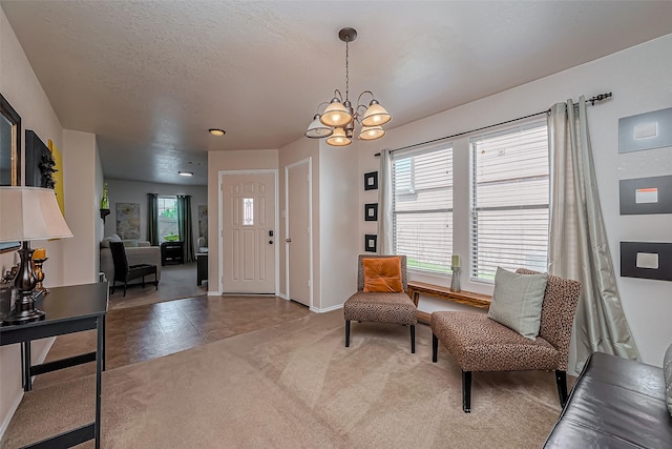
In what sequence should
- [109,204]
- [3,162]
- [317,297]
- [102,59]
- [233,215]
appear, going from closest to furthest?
1. [3,162]
2. [102,59]
3. [317,297]
4. [233,215]
5. [109,204]

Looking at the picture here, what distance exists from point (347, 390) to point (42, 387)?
216cm

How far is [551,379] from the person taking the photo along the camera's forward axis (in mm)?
2248

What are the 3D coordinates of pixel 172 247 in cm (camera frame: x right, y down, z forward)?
(-479, 68, 866)

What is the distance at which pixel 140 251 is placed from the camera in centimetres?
546

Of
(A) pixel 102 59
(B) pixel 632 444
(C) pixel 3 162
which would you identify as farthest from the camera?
(A) pixel 102 59

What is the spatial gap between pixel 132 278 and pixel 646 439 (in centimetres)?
602

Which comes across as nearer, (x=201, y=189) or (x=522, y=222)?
(x=522, y=222)

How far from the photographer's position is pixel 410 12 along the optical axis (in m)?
1.69

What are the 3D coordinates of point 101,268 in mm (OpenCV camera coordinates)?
(-3946, 742, 4961)

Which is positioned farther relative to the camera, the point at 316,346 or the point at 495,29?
the point at 316,346

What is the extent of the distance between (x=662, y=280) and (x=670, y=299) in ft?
0.44

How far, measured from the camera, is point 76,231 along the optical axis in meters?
3.73

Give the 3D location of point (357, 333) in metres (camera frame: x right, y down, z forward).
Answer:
(0.23, 1.15, 3.11)

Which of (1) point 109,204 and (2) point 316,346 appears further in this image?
(1) point 109,204

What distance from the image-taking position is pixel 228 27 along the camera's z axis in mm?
1804

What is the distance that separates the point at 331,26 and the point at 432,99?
149cm

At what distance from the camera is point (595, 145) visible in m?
2.25

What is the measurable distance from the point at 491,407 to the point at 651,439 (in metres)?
0.96

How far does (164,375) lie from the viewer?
228 centimetres

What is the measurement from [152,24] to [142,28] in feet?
0.31

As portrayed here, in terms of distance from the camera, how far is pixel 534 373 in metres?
2.32

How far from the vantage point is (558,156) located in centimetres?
233
